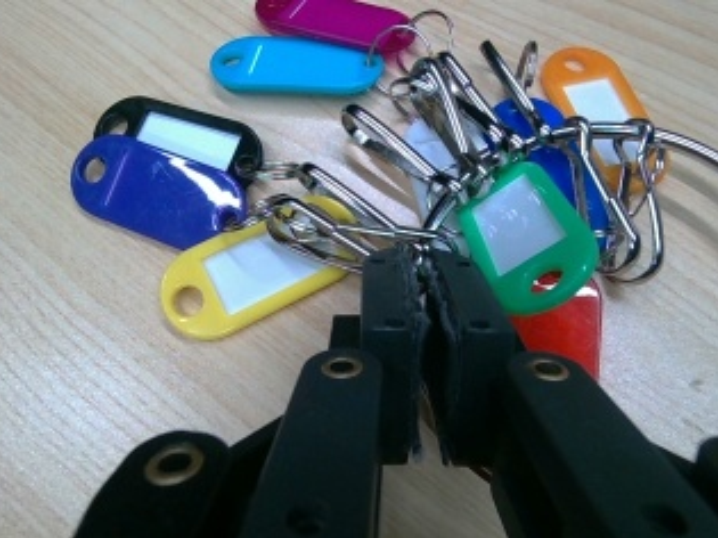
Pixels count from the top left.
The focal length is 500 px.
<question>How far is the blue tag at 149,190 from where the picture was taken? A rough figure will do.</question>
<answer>12 cm</answer>
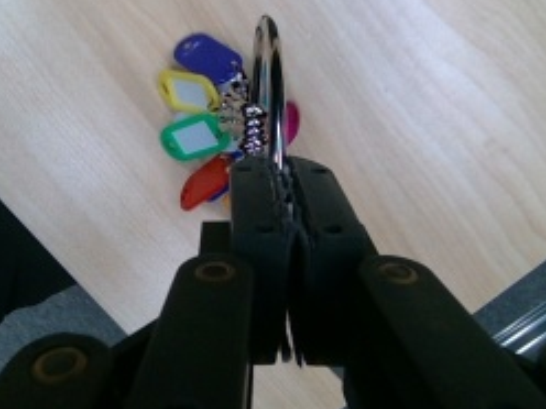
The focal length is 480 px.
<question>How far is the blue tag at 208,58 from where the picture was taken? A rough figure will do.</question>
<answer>25 cm</answer>
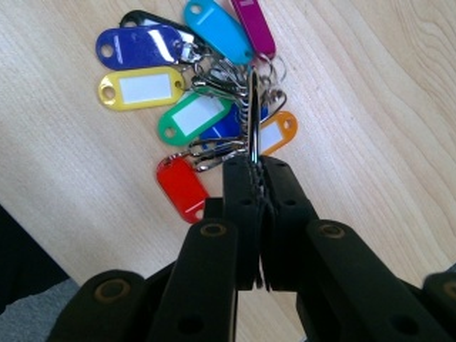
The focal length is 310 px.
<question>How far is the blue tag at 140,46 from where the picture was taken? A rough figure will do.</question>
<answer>17 cm</answer>
